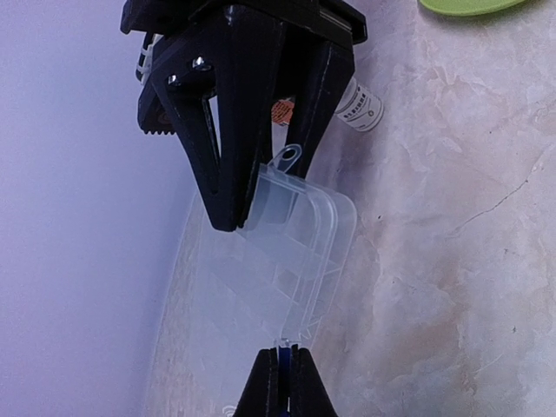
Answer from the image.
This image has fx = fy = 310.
A string stretched from pixel 405,356 to pixel 94,221 would measure 549 mm.
Pixel 525,93 lies at roughly 129 mm from the camera.
The distance from the camera to pixel 405,356 comes out to 149 mm.
The estimated depth of pixel 247,216 from the camera is 115 mm.
Taking depth into account, pixel 525,93 and pixel 79,115 are 651 mm apart.
Pixel 250,14 lies at roughly 83 mm from the camera.
